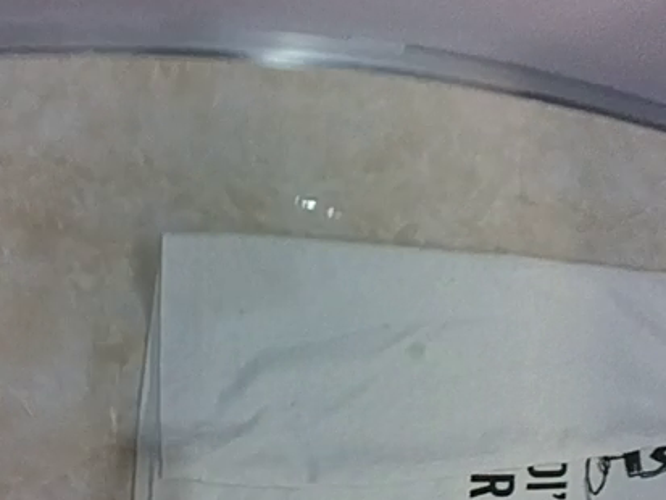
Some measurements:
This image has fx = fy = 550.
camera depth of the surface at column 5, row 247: 0.282 m.
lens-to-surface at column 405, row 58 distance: 0.388 m.
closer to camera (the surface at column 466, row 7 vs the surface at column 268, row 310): The surface at column 268, row 310.
